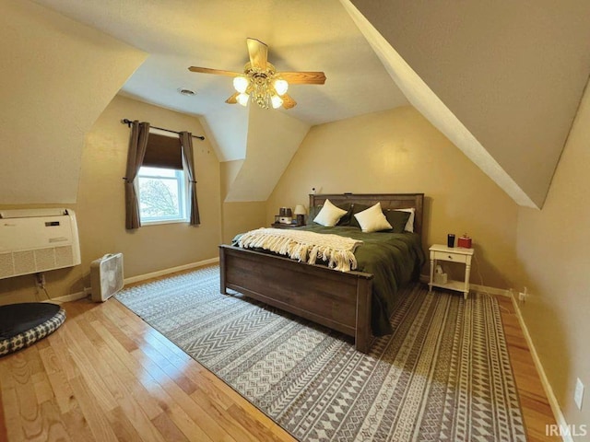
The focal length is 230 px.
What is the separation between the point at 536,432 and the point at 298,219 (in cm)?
374

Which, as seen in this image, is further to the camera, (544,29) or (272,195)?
(272,195)

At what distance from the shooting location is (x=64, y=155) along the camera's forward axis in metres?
2.50

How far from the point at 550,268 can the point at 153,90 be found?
433cm

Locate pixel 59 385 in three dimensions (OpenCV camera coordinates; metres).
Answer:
(-1.55, 1.08, 1.54)

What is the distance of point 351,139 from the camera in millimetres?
4012

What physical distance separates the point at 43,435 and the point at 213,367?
0.86 m

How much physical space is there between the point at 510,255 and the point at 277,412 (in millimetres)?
3196

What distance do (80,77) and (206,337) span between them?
2.60 meters

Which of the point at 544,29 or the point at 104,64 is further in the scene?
the point at 104,64

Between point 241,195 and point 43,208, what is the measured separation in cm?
280

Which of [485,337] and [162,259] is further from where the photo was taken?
[162,259]

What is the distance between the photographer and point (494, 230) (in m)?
2.94

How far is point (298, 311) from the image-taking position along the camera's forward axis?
7.42ft

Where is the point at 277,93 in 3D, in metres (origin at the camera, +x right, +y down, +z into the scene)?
(-0.17, -1.22, 2.25)

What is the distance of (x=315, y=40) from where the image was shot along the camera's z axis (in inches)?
80.6

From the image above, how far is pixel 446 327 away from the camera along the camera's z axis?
86.8 inches

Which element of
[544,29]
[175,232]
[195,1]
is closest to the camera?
[544,29]

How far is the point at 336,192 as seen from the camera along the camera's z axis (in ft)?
13.9

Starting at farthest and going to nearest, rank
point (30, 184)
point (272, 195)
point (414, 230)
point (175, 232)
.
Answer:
point (272, 195) > point (175, 232) > point (414, 230) > point (30, 184)

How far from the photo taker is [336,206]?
392 centimetres

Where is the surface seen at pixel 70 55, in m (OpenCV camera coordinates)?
(-1.88, -1.39, 1.96)

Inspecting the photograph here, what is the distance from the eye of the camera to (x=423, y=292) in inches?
120
